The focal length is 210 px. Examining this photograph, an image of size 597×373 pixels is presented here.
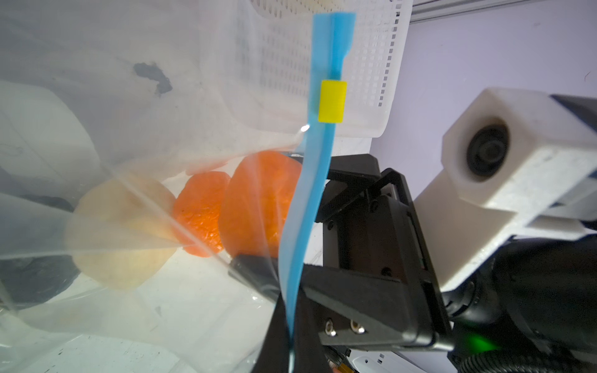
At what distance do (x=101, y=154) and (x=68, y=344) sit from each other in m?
0.17

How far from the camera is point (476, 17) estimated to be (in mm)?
509

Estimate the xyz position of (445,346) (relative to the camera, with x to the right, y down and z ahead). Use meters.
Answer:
(0.067, 0.067, 0.092)

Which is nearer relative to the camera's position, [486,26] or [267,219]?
[267,219]

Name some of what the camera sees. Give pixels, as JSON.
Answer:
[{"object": "light-blue zipper", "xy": [318, 161]}]

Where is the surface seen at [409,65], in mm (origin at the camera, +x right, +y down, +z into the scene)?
(340, -321, 610)

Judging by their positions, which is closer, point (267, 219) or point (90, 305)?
point (267, 219)

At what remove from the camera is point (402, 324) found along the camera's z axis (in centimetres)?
8.4

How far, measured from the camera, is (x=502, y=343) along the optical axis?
0.15 meters

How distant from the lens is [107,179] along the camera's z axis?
0.602 ft

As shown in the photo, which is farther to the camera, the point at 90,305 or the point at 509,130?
the point at 90,305

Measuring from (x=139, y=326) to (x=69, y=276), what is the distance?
0.10 m

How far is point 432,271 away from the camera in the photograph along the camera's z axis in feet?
0.36

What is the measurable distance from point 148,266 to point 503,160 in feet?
0.93

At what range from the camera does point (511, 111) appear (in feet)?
0.23

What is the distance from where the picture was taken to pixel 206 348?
321 millimetres

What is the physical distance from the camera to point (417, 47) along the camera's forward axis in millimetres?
591

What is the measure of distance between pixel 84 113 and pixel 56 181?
5.3cm
